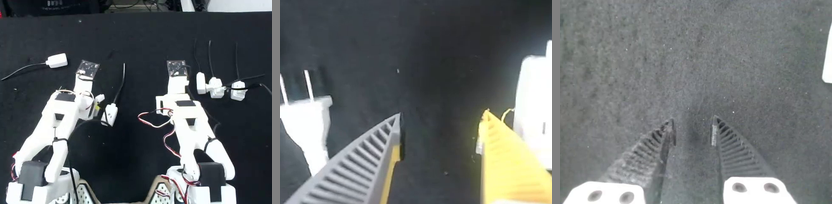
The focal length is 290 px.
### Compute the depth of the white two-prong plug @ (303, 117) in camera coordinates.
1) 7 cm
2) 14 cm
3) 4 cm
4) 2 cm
2)

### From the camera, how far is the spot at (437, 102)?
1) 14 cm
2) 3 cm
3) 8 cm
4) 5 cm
1)

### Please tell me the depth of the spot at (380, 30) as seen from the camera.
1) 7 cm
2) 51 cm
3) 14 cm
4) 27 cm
3)

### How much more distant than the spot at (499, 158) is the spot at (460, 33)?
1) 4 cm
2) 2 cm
1)

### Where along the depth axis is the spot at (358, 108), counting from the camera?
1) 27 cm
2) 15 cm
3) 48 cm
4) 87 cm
2)

